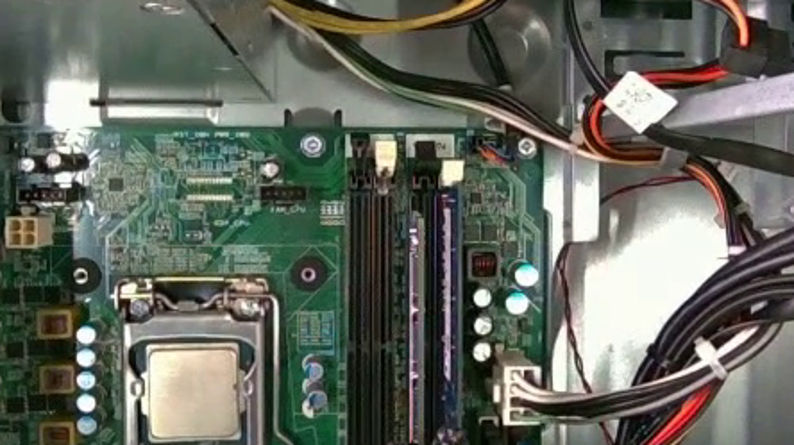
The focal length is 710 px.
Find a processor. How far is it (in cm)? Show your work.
Pixel: (195, 395)
Endpoints: (190, 343), (192, 441)
Size in the image = √((192 - 190)² + (441 - 343)²) = 98 px
Real size ≈ 3.3 cm
Distance from the camera = focal length · real size / size in the image = 710 · 3.3 / 98 = 23.9 cm
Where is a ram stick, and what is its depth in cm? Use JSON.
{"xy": [446, 293], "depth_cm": 22.8}
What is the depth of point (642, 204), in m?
0.262
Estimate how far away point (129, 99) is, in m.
0.237
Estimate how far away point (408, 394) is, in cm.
23.6
